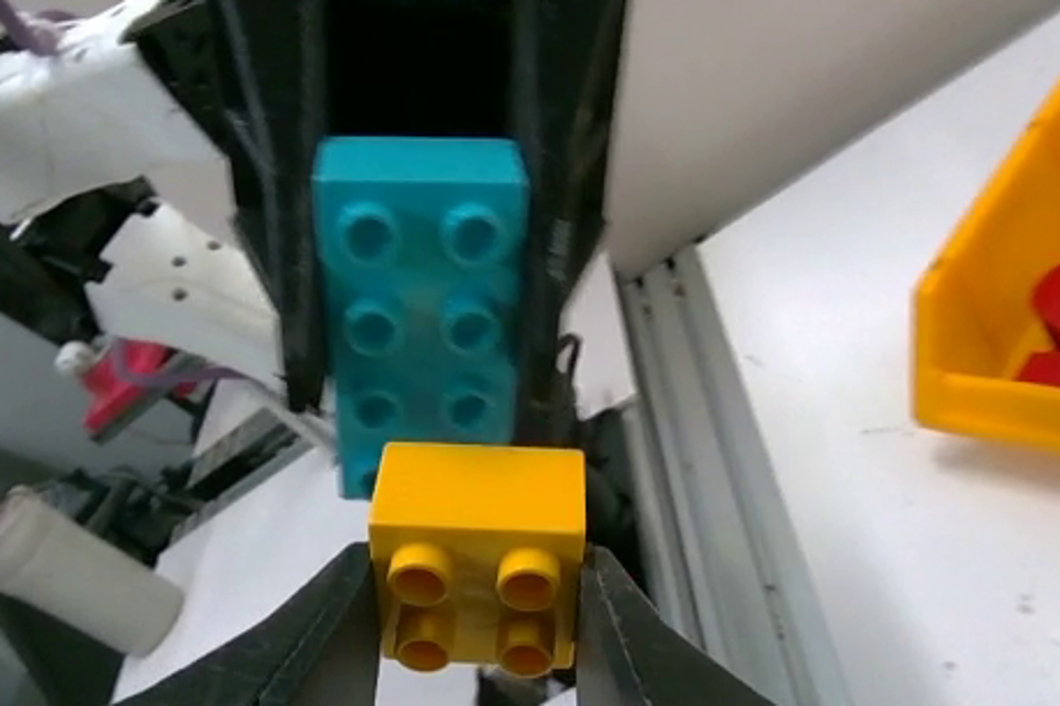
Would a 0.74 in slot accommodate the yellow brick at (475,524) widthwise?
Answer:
No.
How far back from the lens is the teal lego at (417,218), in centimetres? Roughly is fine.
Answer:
~14 cm.
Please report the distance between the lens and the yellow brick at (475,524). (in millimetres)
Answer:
~130 mm.
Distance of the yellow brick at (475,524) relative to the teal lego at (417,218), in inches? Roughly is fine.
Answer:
~2 in.
